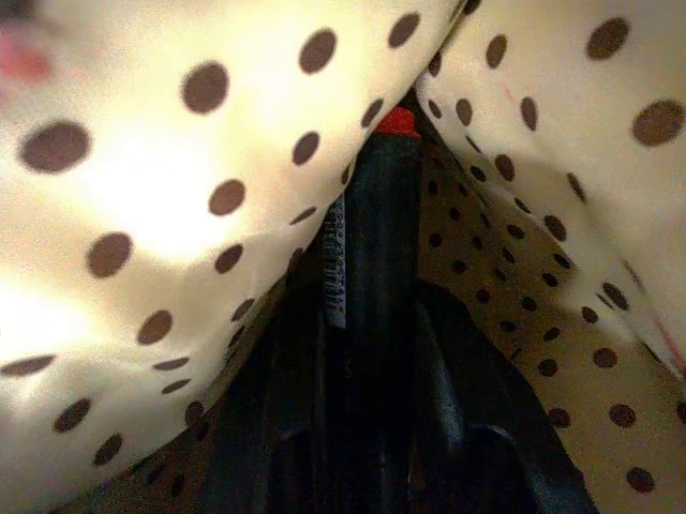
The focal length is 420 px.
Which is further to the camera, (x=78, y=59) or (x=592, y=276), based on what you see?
(x=592, y=276)

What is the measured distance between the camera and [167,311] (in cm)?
6.0

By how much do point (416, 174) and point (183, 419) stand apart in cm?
6.3

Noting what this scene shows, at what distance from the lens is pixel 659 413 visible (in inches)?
3.11

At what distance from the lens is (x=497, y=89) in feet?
0.216

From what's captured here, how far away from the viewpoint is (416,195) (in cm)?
8.1

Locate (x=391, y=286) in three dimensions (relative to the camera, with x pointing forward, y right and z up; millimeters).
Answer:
(82, 11, -6)

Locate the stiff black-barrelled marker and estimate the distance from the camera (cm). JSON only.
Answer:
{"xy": [375, 246], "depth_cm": 8.0}

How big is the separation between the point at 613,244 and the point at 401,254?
3.5cm

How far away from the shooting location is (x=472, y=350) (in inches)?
2.77

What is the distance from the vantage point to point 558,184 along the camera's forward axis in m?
0.068

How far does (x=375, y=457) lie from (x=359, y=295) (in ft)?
0.110

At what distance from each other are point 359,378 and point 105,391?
0.146ft

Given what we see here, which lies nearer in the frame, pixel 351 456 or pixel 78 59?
pixel 78 59

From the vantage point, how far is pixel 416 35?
62mm

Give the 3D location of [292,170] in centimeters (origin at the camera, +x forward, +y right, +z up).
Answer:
(6.1, -0.7, 1.2)

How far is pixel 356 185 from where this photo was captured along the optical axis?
0.254 ft
